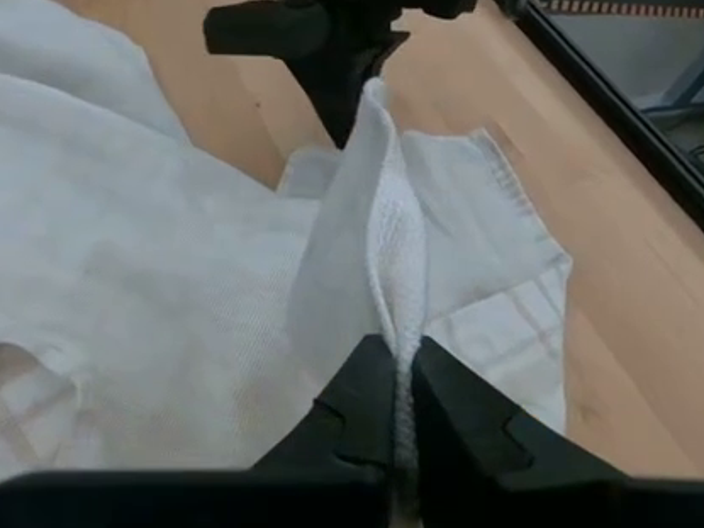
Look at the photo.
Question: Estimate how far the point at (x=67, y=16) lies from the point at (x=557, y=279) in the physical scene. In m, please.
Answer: Looks like 0.386 meters.

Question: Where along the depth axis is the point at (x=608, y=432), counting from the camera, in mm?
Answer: 309 millimeters from the camera.

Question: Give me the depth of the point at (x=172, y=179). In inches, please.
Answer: 13.1 inches.

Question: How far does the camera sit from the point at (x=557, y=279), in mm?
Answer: That's 366 millimeters.

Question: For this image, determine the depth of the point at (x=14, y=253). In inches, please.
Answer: Depth: 11.1 inches.

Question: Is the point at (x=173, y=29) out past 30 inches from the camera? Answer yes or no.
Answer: no

